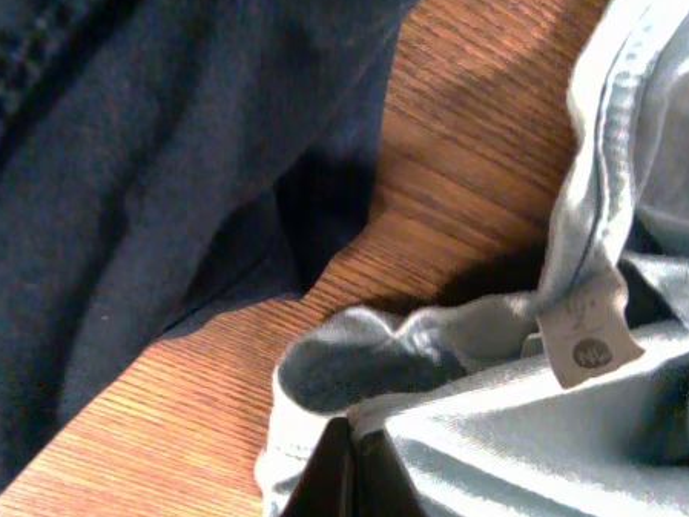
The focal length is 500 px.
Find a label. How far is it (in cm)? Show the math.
Location: (590, 335)
Opposite edges: (572, 289), (608, 372)
Size in pixels = sqrt((608 - 572)^2 + (372 - 289)^2) = 90 px
Physical size: about 2.0 cm
Depth = focal length * physical size / size in pixels = 500 * 2.0 / 90 = 11.1 cm
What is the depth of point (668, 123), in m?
0.11
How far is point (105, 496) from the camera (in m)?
0.14
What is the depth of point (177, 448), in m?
0.14
